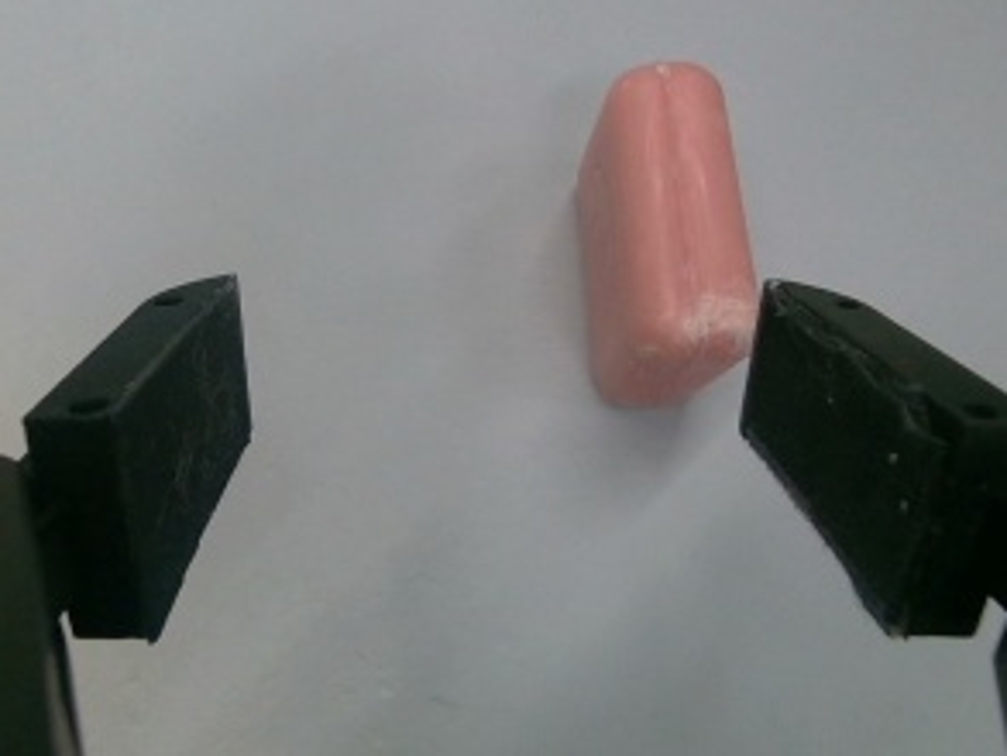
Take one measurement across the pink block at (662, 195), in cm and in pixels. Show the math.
Real size ≈ 8.3 cm
Edge pixels: (652, 68), (679, 400)
Apparent size = sqrt((679 - 652)^2 + (400 - 68)^2) = 333 px
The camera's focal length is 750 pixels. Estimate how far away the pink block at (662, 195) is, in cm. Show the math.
Distance from the camera = focal length * real size / apparent size = 750 * 8.3 / 333 = 18.7 cm
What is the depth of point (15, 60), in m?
0.245
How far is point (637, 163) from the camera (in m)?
0.178
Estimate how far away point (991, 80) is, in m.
0.245
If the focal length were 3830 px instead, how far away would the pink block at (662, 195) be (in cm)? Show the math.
Distance from the camera = focal length * real size / apparent size = 3830 * 8.3 / 333 = 95.5 cm
